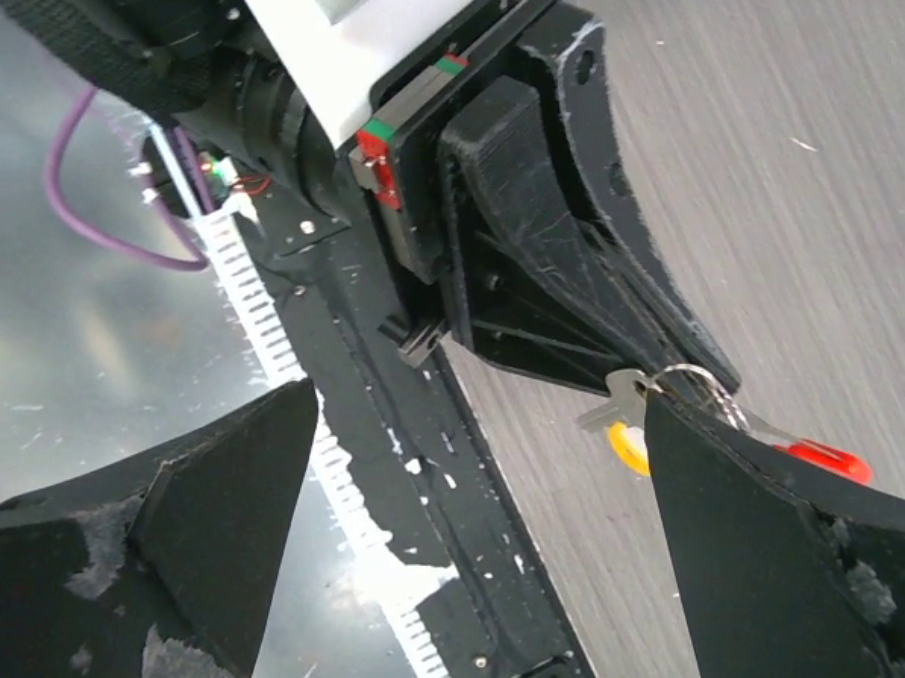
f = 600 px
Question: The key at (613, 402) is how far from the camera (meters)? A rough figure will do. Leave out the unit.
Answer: 0.19

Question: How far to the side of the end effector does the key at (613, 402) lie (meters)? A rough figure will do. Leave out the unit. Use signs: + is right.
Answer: 0.04

